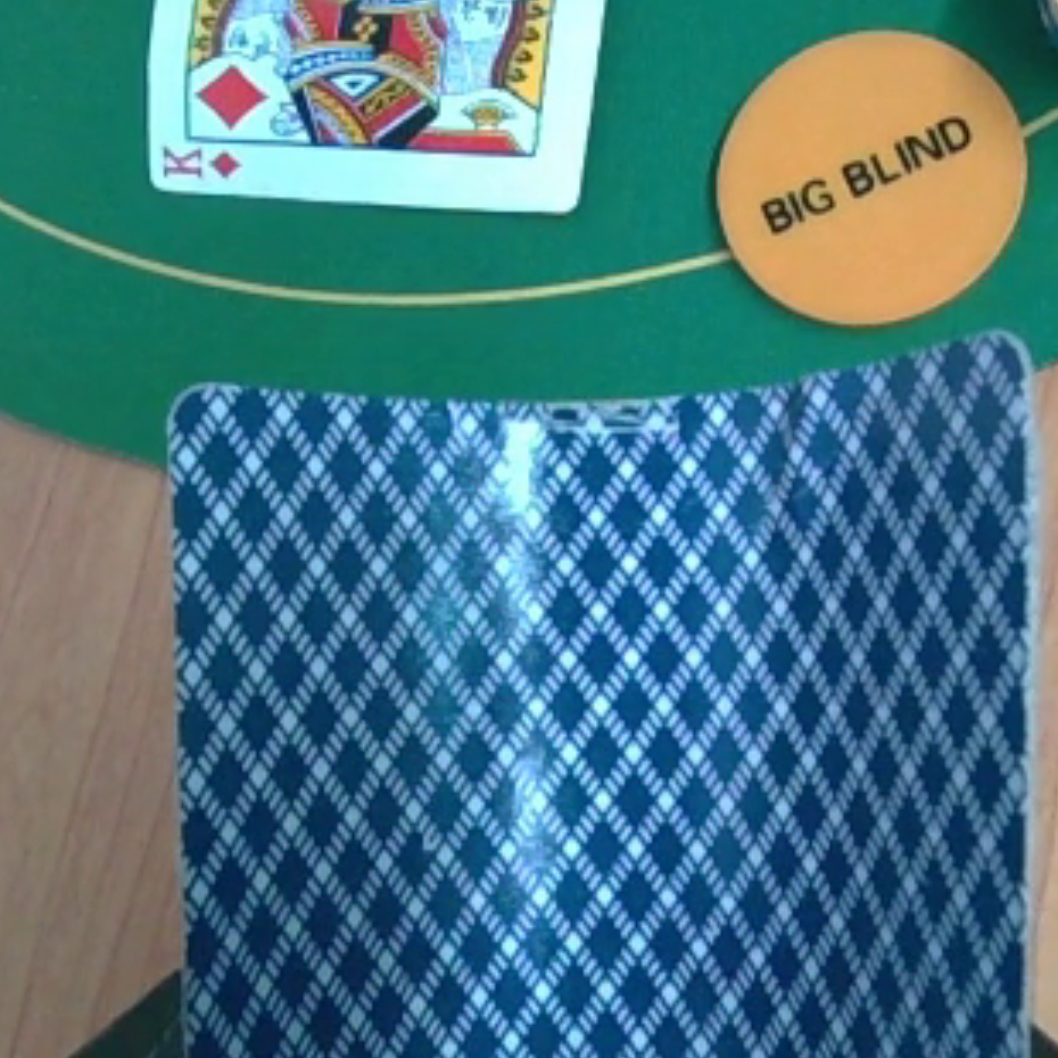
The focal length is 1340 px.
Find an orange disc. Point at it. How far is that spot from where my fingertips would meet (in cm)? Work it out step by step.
Where the fingertips would meet: at (564, 1052), depth ≈ 9.5 cm
Orange disc: at (871, 175), depth ≈ 21.5 cm
Forward = object depth − fingertip depth = 21.5 − 9.5 = 12.0 cm
Right of the fingertips ≈ 5.1 cm
Down from the fingertips ≈ -9.7 cm
Straight-line distance = √(forward² + right² + down²) = √(12.0² + 5.1² + (-9.7)²) = 16.3 cm
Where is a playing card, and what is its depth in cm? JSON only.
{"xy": [387, 46], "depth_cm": 23.9}
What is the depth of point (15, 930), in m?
0.250
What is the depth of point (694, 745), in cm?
8.4
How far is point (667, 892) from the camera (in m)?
0.083
